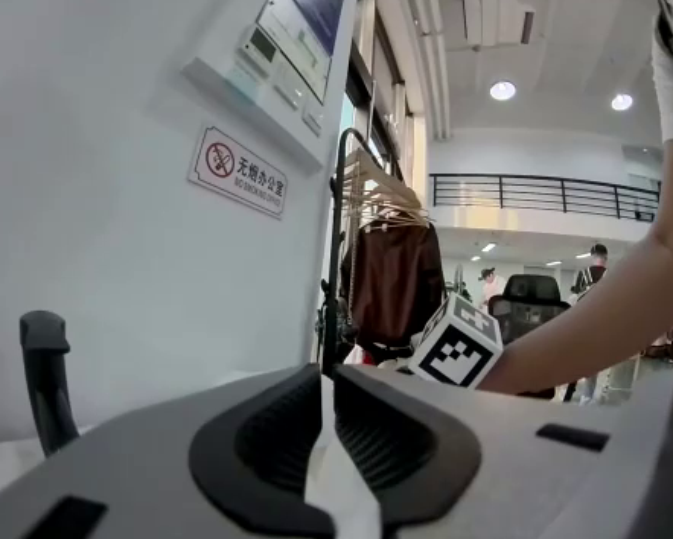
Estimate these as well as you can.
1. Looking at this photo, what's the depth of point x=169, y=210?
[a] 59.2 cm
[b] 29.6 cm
b
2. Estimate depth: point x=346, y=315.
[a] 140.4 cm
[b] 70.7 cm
b
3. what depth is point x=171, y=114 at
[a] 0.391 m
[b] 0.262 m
b
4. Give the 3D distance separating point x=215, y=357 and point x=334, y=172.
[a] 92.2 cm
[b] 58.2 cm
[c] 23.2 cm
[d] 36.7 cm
b
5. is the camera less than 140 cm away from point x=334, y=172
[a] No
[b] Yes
b
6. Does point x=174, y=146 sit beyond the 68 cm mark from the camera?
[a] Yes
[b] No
b
